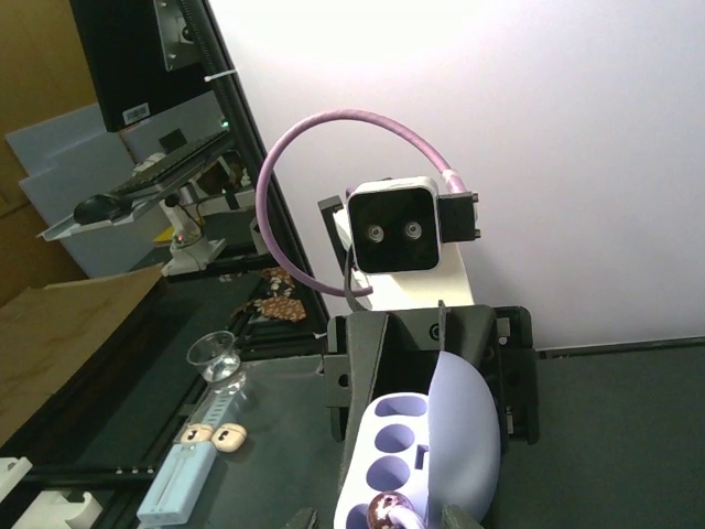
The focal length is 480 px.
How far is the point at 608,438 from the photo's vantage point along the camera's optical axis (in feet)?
1.921

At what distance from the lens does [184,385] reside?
0.951 m

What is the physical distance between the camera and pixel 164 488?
0.690 metres

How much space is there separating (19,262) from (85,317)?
2.916 feet

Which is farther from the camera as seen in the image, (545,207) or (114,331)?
(114,331)

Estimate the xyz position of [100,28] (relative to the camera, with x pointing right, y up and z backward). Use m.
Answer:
(-0.350, 0.329, -0.671)

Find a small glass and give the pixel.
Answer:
(217,358)

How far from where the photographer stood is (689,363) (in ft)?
2.113

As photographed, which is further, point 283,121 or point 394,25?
point 283,121

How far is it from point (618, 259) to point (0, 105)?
3.691m

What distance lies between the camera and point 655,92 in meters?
0.574

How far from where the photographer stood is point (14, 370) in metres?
2.314

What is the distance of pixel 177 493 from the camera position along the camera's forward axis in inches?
26.58

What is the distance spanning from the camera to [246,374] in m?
0.921

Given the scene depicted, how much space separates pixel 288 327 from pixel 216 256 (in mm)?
508

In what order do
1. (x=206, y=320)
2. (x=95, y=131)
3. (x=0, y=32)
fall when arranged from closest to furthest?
(x=206, y=320), (x=0, y=32), (x=95, y=131)

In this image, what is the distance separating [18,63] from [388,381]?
3971mm

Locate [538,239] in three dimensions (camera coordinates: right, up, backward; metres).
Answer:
(0.279, 0.037, -0.707)
